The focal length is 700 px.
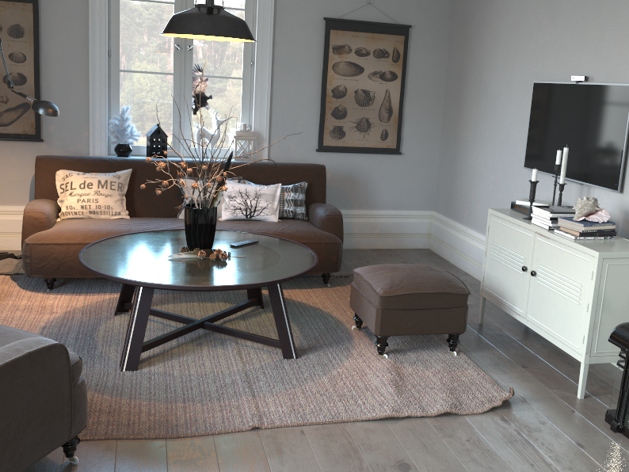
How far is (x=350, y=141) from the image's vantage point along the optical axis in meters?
6.17

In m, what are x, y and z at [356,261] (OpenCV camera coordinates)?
(0.36, 0.22, 5.94)

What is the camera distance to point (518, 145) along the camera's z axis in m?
5.03

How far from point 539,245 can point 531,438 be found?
117cm

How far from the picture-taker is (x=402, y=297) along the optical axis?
375cm

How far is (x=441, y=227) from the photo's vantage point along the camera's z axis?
20.6 ft

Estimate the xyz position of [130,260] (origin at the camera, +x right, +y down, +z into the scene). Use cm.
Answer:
(-97, 13, 377)

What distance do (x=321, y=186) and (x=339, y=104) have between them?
0.90 m

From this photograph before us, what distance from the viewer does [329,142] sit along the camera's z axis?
20.1 ft

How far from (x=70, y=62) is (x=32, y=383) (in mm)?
3791

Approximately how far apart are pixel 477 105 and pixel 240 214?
2.14 m

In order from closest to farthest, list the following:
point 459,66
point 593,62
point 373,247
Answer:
point 593,62
point 459,66
point 373,247

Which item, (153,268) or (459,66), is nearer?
(153,268)

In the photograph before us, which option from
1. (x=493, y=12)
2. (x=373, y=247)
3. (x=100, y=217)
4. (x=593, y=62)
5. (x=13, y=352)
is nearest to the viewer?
(x=13, y=352)

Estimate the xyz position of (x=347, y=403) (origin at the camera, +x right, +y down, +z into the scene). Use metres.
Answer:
(0.15, 0.78, 3.28)

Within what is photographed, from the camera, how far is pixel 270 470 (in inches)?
108

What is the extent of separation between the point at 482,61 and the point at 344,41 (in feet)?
3.87

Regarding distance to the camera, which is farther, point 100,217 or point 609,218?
point 100,217

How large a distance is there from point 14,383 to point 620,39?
3529 mm

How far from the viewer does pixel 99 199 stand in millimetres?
4992

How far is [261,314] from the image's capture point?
4.48 meters

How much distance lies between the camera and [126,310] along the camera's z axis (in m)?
4.38

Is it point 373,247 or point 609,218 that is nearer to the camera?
point 609,218
